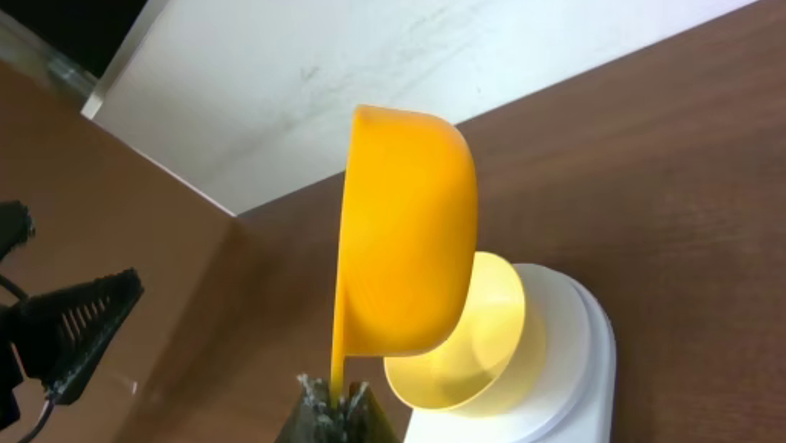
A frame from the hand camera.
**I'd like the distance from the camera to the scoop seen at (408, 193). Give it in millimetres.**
I'd say 101 millimetres.

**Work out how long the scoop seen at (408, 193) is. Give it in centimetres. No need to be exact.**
About 5 centimetres, I think.

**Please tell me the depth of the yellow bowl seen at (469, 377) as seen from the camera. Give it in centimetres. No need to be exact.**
Somewhere near 36 centimetres.

